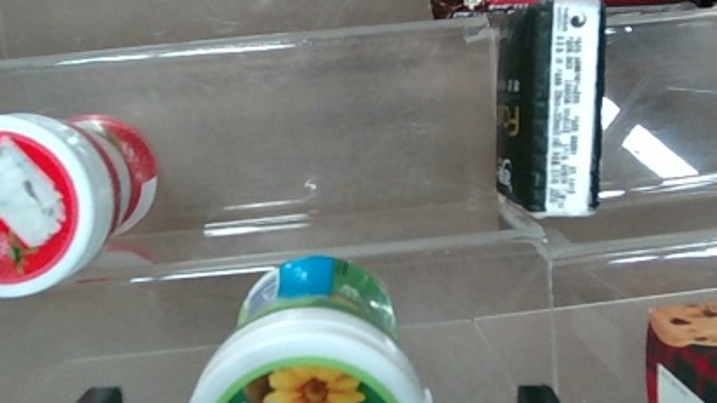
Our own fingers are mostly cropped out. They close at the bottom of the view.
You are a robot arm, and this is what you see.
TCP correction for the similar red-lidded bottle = Left 9 centimeters, then up 4 centimeters
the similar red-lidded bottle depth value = 19 centimeters
